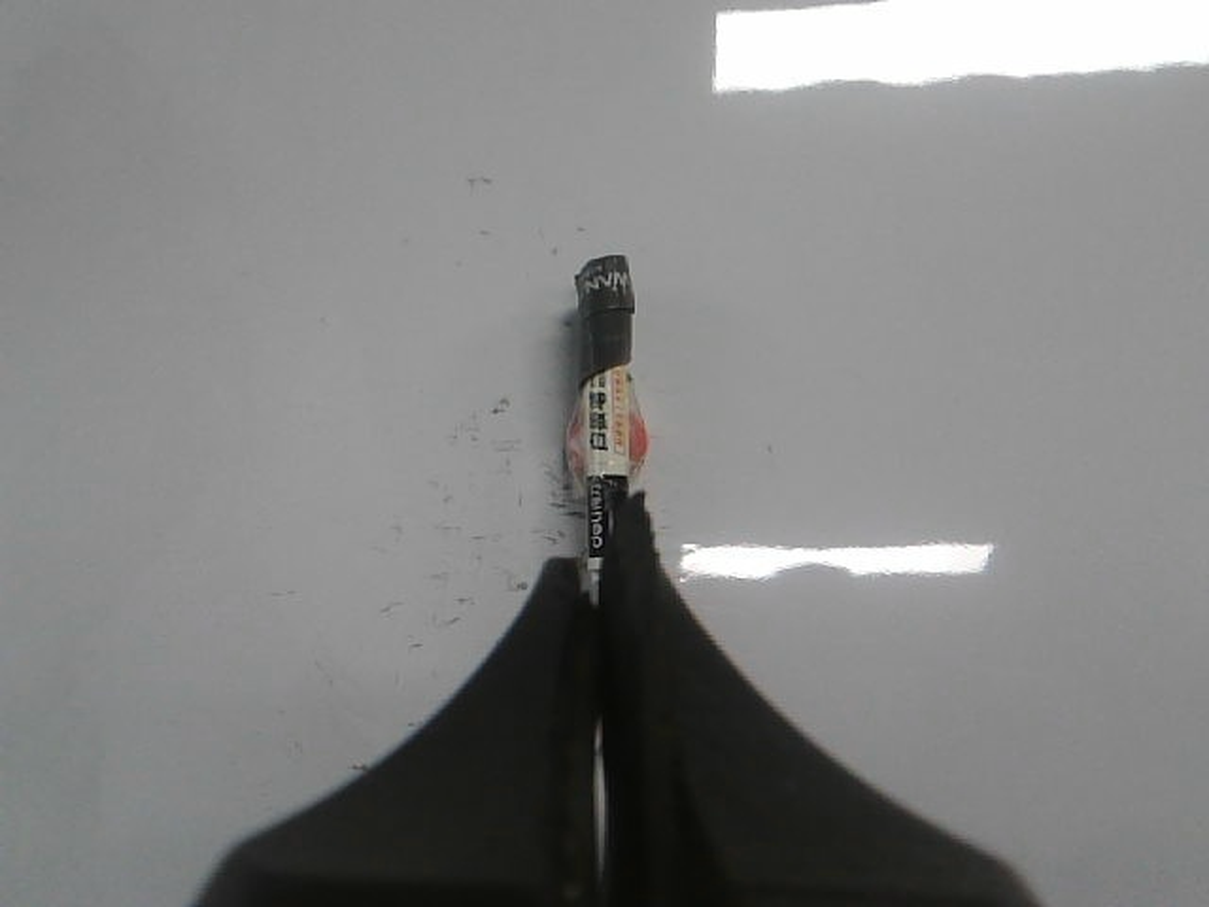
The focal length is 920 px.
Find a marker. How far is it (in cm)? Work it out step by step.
Location: (607, 433)
Opposite edges: (569, 428), (645, 428)
Size in the image = 645 - 569 = 76 px
Physical size ≈ 2.7 cm
Depth = focal length · physical size / size in the image = 920 · 2.7 / 76 = 32.7 cm
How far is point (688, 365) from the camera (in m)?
0.35
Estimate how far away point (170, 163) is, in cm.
37.4
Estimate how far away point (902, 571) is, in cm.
33.6
